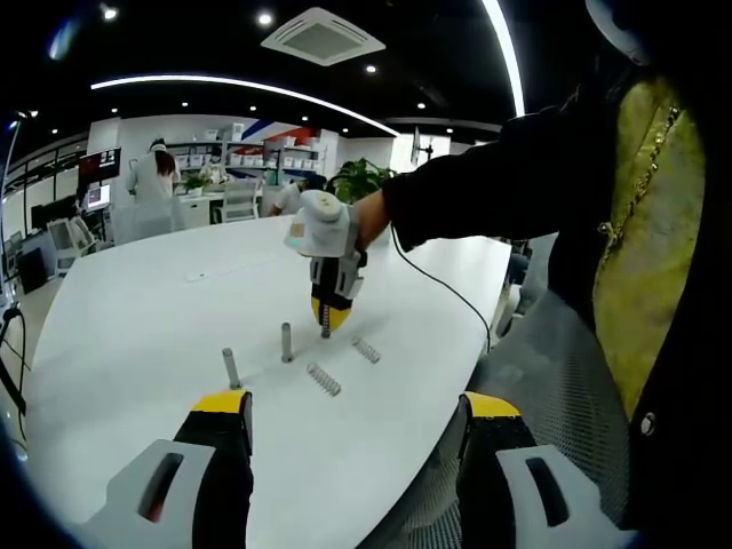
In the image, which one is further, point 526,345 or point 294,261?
point 294,261

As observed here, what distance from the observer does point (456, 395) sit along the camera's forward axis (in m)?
0.291

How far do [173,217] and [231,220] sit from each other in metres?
1.952

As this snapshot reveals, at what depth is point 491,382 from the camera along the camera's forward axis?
29.0 cm

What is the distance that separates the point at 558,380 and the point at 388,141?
22.481 feet

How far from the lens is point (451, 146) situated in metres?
4.907

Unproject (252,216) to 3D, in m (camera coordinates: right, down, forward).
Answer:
(-1.472, -0.918, 2.974)

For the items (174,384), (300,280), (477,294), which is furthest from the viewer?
(477,294)

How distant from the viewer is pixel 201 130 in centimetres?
366.2

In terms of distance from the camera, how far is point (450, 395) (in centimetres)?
29.1

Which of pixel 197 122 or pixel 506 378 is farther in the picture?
pixel 197 122

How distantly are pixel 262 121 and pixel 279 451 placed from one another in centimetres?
653.3

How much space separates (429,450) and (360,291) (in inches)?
15.35

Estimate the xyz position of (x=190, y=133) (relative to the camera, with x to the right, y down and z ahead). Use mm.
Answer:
(-3671, -3261, 3485)

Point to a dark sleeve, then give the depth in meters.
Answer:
(480, 189), 0.253 meters

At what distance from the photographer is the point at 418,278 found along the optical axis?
677mm

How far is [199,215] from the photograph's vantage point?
2.294m

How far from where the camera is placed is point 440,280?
2.250 feet
